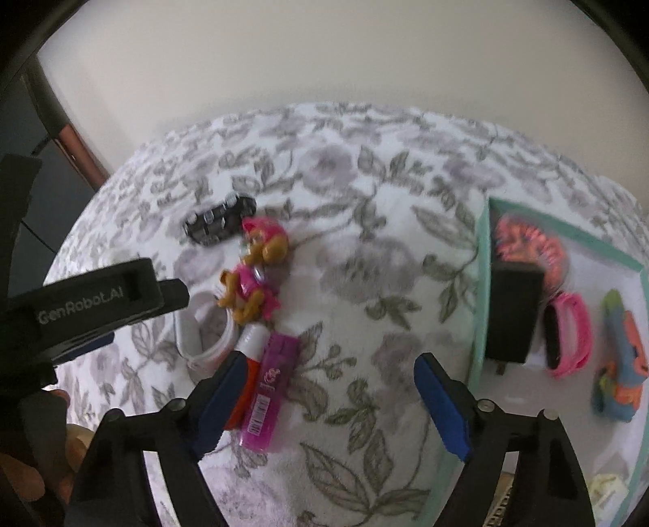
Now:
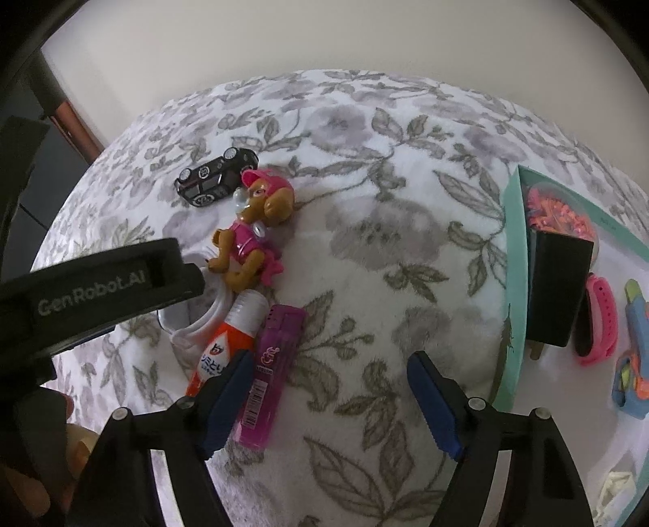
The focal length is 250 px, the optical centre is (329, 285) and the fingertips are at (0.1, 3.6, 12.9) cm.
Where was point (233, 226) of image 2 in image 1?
[237, 269]
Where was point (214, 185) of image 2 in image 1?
[218, 229]
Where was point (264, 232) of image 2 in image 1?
[263, 276]
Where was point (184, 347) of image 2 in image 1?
[199, 371]
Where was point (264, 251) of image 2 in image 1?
[264, 290]
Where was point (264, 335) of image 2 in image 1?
[265, 358]
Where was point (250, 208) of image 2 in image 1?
[250, 255]
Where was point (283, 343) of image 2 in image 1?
[281, 365]
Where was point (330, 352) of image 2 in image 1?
[321, 373]
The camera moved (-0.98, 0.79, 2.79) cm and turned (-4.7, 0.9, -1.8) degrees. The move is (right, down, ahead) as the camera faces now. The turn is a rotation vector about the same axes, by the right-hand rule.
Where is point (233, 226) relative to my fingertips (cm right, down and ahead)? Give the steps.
Same point in image 1: (237, 269)
Lens distortion: too large to triangulate
Depth by eye: about 14.0 cm
Right of the camera: about -5.8 cm
Down from the camera: about -3.5 cm
From the fingertips = (right, down, depth) - fingertips = (-5.8, -3.5, 14.0) - (0.1, 3.6, 12.9) = (-5.9, -7.1, 1.1) cm
Would the fingertips close on that exact spot? no
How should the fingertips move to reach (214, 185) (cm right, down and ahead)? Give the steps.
Same point in image 1: (218, 229)
Lens distortion: too large to triangulate
Depth by eye: about 16.8 cm
Right of the camera: about -8.9 cm
Down from the camera: about -7.7 cm
From the fingertips = (right, down, depth) - fingertips = (-8.9, -7.7, 16.8) - (0.1, 3.6, 12.9) = (-9.0, -11.3, 3.9) cm
Would the fingertips close on that exact spot? no
